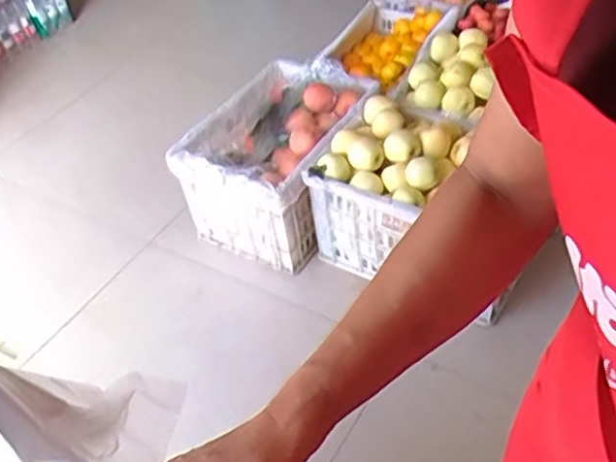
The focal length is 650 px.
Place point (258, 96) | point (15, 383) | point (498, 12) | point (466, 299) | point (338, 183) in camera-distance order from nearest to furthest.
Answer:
point (466, 299), point (15, 383), point (338, 183), point (258, 96), point (498, 12)

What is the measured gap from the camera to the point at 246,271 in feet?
5.806

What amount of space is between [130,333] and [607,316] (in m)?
1.414

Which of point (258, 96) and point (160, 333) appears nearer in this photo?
point (160, 333)

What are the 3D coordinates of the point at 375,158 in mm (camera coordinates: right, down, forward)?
(162, -173, 1554)

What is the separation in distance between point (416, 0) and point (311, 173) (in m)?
1.229

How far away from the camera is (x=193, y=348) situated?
5.138ft

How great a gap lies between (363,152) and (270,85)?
0.527m

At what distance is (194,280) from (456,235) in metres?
1.366

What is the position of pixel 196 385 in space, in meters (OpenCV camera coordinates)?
(-0.260, 0.361, 1.521)

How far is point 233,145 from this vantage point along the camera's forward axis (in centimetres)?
183.1

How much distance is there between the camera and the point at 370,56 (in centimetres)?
219.8

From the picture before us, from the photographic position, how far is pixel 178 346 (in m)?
1.552

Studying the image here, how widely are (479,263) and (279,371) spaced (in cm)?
127.1

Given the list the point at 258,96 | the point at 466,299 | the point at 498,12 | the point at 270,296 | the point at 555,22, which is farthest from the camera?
the point at 498,12

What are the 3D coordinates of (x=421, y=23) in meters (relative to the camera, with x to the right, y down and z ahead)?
(0.385, -0.702, 2.202)

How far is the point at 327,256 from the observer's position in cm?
175.8

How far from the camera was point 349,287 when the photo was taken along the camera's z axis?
1.748 metres

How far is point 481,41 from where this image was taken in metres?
1.886

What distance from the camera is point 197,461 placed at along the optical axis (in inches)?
15.38

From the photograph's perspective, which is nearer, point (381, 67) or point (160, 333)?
point (160, 333)

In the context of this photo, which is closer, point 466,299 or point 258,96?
point 466,299

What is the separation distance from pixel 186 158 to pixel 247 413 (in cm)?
65.3
